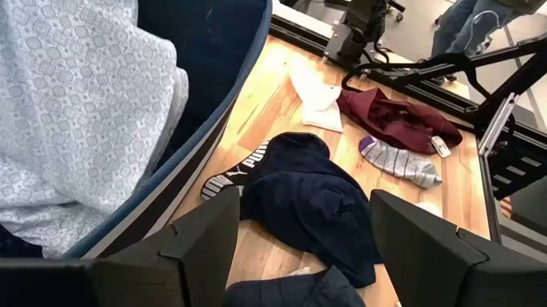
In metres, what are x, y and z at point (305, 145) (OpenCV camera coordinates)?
(0.055, -0.013, 0.503)

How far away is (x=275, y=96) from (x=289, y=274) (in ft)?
1.214

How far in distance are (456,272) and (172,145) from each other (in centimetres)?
42.4

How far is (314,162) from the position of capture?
48.7 centimetres

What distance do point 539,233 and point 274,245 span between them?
229.0 cm

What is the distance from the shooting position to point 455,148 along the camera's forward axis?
675 millimetres

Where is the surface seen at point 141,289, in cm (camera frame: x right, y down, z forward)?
(-2.0, 2.1, 4.5)

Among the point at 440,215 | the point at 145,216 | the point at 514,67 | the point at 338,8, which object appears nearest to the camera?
the point at 145,216

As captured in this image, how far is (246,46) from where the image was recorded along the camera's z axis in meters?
0.361

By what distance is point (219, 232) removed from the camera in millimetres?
81

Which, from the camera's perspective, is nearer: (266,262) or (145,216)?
(145,216)

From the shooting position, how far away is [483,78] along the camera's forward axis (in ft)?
2.249

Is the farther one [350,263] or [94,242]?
[350,263]

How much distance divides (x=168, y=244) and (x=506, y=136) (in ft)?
3.030

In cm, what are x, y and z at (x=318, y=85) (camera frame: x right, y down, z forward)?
(10.5, -15.9, 67.4)

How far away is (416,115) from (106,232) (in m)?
0.663

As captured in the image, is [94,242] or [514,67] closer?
[94,242]

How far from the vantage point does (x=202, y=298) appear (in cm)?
7.1

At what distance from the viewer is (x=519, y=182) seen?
804 millimetres

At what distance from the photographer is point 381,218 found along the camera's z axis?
9.5cm

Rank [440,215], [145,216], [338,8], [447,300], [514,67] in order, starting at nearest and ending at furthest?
[447,300] < [145,216] < [440,215] < [514,67] < [338,8]

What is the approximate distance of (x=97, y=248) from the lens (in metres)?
0.145

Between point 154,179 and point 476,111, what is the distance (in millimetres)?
823
